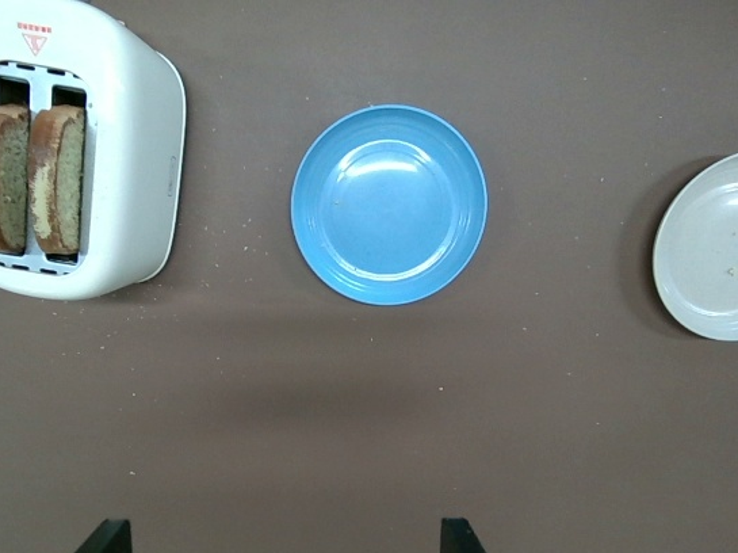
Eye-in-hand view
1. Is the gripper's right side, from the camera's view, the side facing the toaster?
No
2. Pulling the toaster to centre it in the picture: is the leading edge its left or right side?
Right
